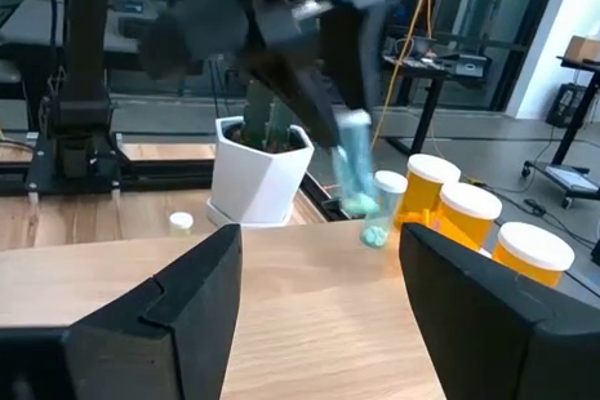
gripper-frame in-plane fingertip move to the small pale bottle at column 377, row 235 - 6.3 cm right, 12.0 cm down
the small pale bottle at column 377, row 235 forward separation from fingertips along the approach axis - 21.5 cm
